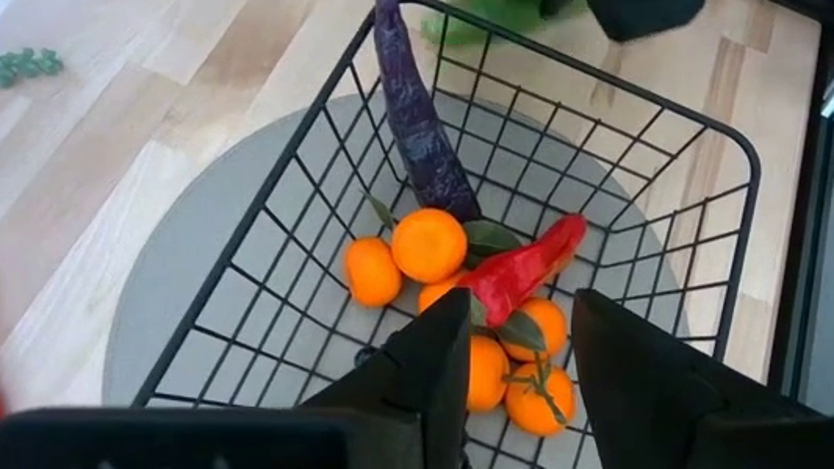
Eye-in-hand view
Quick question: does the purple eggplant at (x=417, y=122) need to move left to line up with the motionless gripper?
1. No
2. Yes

1. No

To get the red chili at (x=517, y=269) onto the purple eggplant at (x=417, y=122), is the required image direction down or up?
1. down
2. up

2. up

